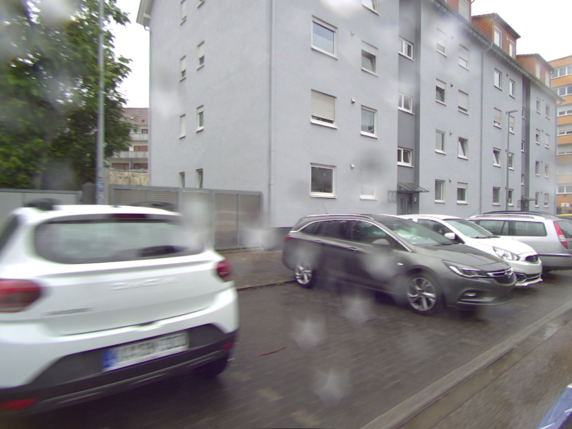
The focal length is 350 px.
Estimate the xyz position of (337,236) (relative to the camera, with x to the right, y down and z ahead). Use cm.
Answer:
(98, 40, 671)

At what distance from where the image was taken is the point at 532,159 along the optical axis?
29.8 meters

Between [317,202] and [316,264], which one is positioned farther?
[317,202]

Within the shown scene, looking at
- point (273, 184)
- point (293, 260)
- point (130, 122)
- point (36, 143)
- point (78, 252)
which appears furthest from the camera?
point (273, 184)

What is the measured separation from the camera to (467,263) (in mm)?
5106

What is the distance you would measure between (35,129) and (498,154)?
91.5ft

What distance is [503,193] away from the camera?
25771mm

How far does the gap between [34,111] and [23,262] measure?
7.71m

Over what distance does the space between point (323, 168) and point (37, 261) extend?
1277cm

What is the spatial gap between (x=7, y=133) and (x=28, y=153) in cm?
56

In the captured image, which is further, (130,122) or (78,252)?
(130,122)

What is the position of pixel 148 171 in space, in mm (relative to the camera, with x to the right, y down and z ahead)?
(-8068, -2407, 21038)

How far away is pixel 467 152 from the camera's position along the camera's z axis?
22.2 meters

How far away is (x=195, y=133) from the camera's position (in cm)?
1639

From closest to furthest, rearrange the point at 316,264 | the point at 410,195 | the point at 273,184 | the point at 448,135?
the point at 316,264 < the point at 273,184 < the point at 410,195 < the point at 448,135

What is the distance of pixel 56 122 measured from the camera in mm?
8590

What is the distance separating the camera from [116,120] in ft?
31.0

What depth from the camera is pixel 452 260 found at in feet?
16.7

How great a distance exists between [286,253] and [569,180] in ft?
193

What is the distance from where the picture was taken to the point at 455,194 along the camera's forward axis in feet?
68.7

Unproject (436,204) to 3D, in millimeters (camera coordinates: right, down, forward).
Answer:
(8400, -518, 19572)

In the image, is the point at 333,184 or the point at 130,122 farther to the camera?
the point at 333,184

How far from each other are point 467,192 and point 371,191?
9659 millimetres
